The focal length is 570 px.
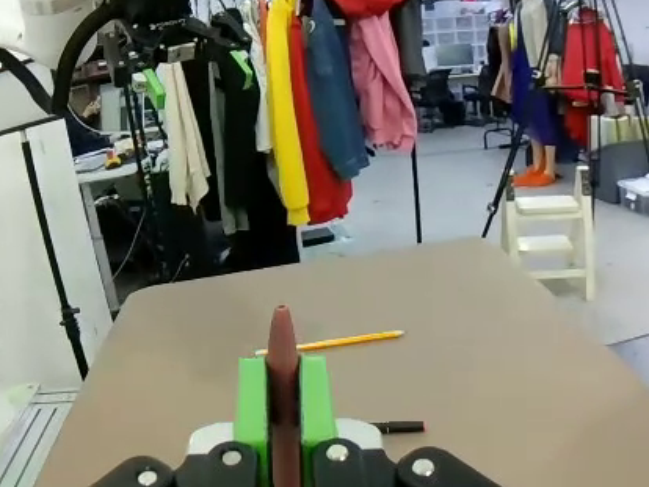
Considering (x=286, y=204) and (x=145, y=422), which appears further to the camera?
(x=286, y=204)

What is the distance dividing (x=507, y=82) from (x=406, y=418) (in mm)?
5004

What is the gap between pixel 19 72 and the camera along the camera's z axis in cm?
68.2

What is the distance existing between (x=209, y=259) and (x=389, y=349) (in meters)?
2.564

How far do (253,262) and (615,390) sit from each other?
1633 mm

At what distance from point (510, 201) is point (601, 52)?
165.5 centimetres

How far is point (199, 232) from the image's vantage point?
3066mm

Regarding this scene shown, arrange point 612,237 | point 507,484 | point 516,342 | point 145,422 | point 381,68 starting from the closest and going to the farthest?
point 507,484, point 145,422, point 516,342, point 381,68, point 612,237

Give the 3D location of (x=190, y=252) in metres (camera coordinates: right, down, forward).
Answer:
(-0.733, 0.052, 3.067)

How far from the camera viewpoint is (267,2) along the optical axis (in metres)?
1.781

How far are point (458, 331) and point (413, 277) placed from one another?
0.561 ft

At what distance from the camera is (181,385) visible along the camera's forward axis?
2.031 feet

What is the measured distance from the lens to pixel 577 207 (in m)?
2.558

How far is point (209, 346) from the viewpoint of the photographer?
699 millimetres

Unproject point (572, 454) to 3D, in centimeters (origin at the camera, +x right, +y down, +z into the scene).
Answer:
(21.5, 17.9, 43.4)

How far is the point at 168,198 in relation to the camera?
2991 mm

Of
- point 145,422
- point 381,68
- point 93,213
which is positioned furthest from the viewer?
point 93,213

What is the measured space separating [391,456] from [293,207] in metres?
1.395

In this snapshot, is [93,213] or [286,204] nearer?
[286,204]

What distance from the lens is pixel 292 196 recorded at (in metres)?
1.822

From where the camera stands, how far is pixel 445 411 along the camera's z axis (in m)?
0.524

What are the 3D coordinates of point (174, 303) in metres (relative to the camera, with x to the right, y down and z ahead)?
(-0.226, 0.091, 0.840)

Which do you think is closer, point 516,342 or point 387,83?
point 516,342
